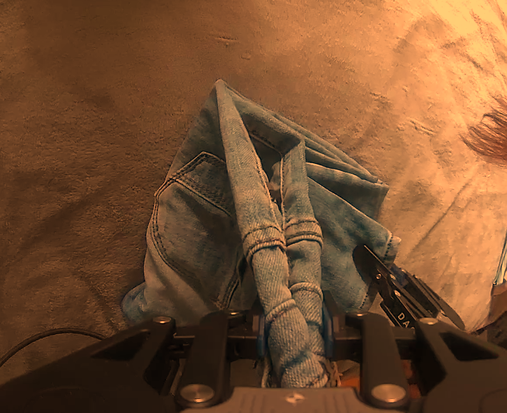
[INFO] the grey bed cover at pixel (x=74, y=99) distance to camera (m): 0.230
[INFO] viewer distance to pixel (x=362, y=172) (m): 0.329
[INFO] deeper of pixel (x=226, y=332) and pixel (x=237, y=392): pixel (x=226, y=332)
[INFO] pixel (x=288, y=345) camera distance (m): 0.110
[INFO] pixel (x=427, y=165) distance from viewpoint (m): 0.392
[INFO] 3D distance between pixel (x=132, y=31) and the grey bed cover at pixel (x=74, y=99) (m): 0.074
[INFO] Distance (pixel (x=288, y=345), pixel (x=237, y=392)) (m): 0.051
